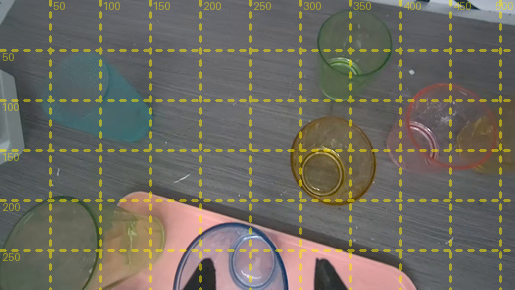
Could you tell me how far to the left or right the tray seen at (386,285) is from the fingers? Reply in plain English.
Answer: It's 14.0cm right.
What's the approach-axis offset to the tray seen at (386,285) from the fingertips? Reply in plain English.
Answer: Still 12.1cm.
